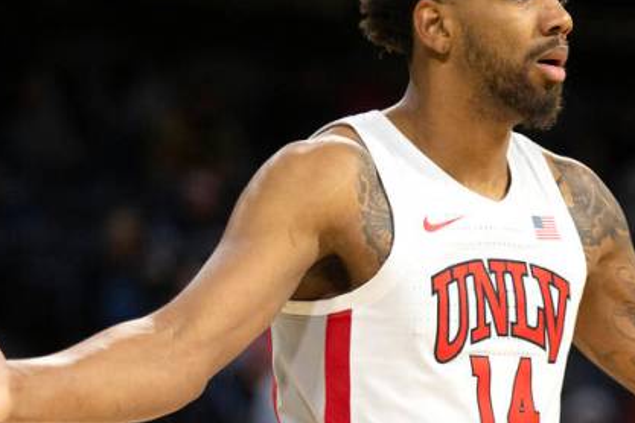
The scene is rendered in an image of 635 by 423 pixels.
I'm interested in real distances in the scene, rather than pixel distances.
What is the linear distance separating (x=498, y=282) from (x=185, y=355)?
88 cm

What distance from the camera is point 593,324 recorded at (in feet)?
27.7

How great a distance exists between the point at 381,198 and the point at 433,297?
0.24 m

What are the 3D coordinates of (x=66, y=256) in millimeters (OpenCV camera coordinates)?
(-1607, 288, 25435)

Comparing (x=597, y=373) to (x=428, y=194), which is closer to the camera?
(x=428, y=194)

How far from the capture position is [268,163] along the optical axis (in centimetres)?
750

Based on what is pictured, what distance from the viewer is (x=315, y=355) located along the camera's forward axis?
24.5ft

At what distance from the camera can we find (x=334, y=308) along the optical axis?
7.40 metres

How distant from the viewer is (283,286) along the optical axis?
7172 millimetres

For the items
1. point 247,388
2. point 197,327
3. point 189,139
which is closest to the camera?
point 197,327

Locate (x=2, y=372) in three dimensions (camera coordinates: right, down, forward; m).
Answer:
(-0.50, 0.25, 6.26)

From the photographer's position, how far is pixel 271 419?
23.8 metres

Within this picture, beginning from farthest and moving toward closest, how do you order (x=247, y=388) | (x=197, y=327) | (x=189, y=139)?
(x=189, y=139)
(x=247, y=388)
(x=197, y=327)

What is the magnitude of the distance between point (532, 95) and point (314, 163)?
59cm

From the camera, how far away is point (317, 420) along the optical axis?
7460mm

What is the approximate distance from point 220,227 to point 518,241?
19.7 metres

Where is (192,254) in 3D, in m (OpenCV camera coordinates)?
(-0.81, 0.28, 25.65)

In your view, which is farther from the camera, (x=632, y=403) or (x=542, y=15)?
(x=632, y=403)

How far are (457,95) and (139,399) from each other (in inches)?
59.2

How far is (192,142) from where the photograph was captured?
29.2 meters

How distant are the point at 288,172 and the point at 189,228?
768 inches

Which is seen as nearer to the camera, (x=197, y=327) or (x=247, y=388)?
(x=197, y=327)

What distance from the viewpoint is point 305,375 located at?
7.51 meters
